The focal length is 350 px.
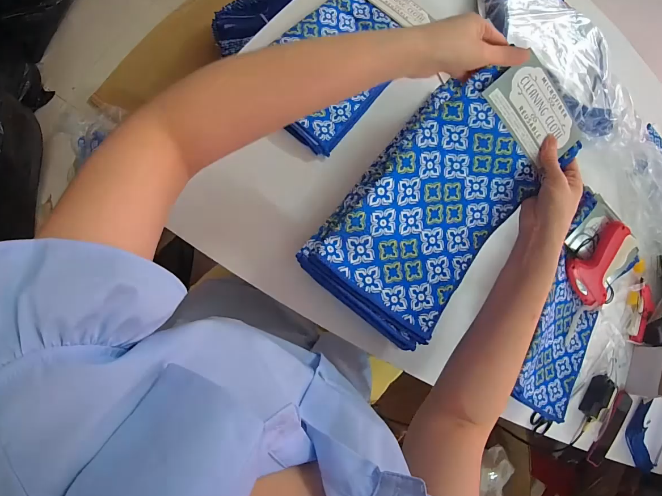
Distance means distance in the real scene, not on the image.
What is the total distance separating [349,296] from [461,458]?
0.192m

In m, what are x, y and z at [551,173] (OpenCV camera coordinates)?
(0.223, -0.072, 0.296)

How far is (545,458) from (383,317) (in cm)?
153.3

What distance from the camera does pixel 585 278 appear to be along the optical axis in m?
0.394

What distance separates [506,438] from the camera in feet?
2.765

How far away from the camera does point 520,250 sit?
317mm

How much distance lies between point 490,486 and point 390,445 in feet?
2.548

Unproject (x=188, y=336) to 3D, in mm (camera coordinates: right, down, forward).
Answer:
(-87, 56, 198)

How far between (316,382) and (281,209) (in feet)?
0.676

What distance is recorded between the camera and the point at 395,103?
1.414 ft

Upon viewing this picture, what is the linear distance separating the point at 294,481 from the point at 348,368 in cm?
34.1

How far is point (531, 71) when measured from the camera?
26.3 centimetres

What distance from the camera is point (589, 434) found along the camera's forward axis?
1.502 feet

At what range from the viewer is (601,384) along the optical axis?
449 mm

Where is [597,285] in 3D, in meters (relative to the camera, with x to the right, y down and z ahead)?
(0.381, 0.060, 0.392)

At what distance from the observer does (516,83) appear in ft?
0.890

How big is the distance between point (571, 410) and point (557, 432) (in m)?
0.047

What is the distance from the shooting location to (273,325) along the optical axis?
18.42 inches
